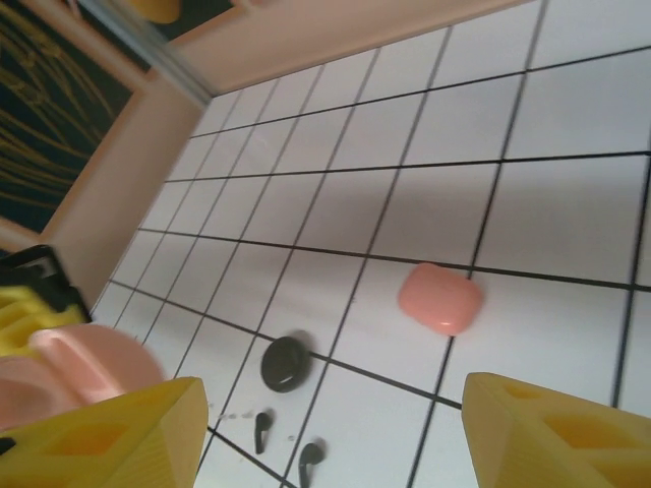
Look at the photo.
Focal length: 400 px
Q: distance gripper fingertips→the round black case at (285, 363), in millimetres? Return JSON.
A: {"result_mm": 265}
